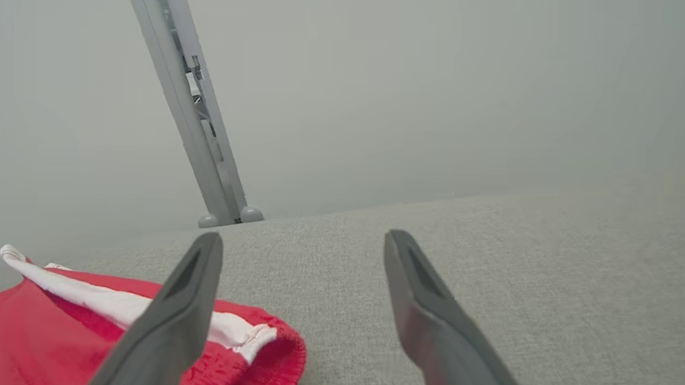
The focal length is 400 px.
Out of the spot at pixel (432, 326) and the spot at pixel (327, 351), which is closer in?
Answer: the spot at pixel (432, 326)
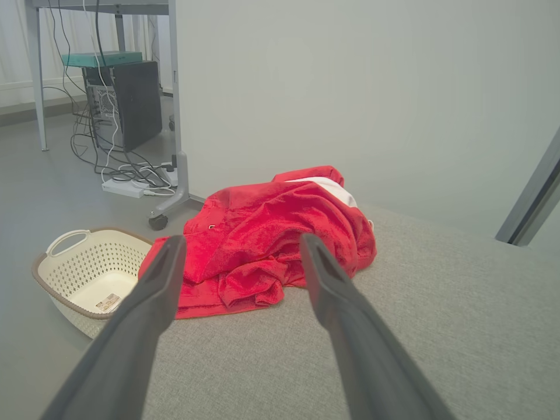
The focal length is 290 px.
Out of the spot at pixel (351, 254) and the spot at pixel (50, 87), which is closer in?
Answer: the spot at pixel (351, 254)
